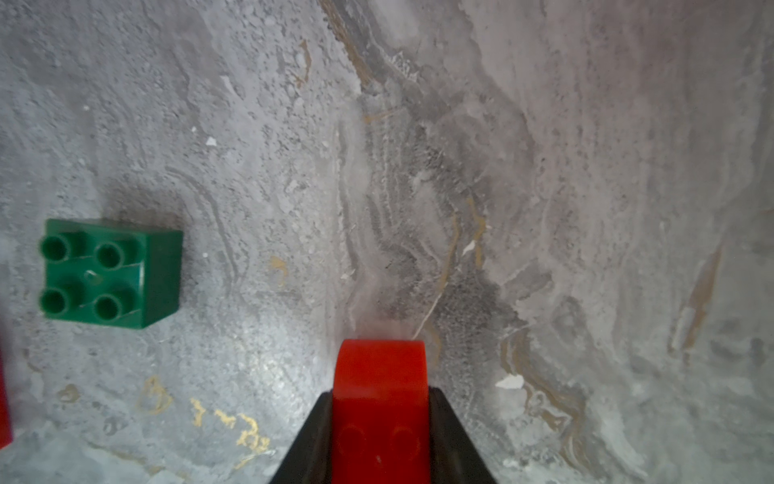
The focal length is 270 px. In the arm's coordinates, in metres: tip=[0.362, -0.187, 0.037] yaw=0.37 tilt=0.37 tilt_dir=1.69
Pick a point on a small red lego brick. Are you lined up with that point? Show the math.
Small red lego brick: at (380, 444)
Going straight down, the gripper lands at: (380, 400)
Error right in the picture ≈ -0.002 m
Error up in the picture ≈ 0.001 m
Picture right, in the arm's axes = (cos(yaw), sin(yaw)) = (cos(0.37), sin(0.37)) = (0.932, 0.362)
Picture up, in the arm's axes = (-sin(yaw), cos(yaw)) = (-0.362, 0.932)
Move = error right * picture right + error up * picture up = -0.002 * (0.932, 0.362) + 0.001 * (-0.362, 0.932) = (-0.002, 0.000) m
Target = tip + move = (0.362, -0.187) + (-0.002, 0.000) = (0.360, -0.187) m
Length of the move = sqrt((-0.002)^2 + 0.000^2) = 0.002 m
Lined up (within 0.02 m)? 0.002 < 0.02, so yes
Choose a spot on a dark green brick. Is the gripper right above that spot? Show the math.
Dark green brick: at (111, 264)
Going straight down, the gripper lands at: (380, 400)
Error right in the picture ≈ -0.087 m
Error up in the picture ≈ 0.046 m
Picture right, in the arm's axes = (cos(yaw), sin(yaw)) = (cos(0.37), sin(0.37)) = (0.932, 0.362)
Picture up, in the arm's axes = (-sin(yaw), cos(yaw)) = (-0.362, 0.932)
Move = error right * picture right + error up * picture up = -0.087 * (0.932, 0.362) + 0.046 * (-0.362, 0.932) = (-0.098, 0.011) m
Target = tip + move = (0.362, -0.187) + (-0.098, 0.011) = (0.264, -0.176) m
Length of the move = sqrt((-0.098)^2 + 0.011^2) = 0.099 m
Lined up (within 0.02 m)? 0.099 >= 0.02, so no
